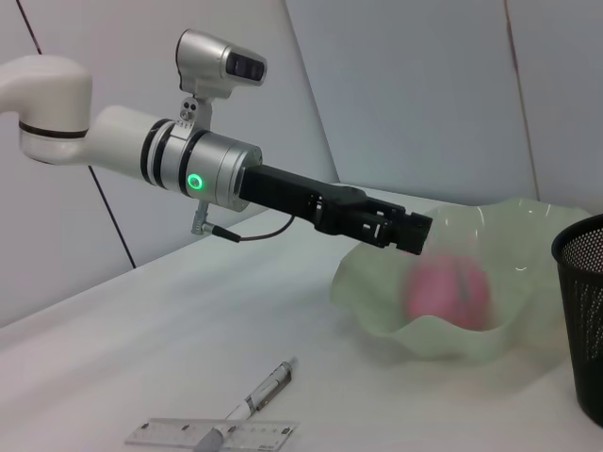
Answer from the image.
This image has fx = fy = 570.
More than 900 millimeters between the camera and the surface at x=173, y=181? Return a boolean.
False

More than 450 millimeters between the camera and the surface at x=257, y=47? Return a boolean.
True

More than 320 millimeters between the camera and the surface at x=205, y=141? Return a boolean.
True

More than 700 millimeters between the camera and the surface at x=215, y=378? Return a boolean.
False

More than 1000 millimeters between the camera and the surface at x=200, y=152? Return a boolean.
False

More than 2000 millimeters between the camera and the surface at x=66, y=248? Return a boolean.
False

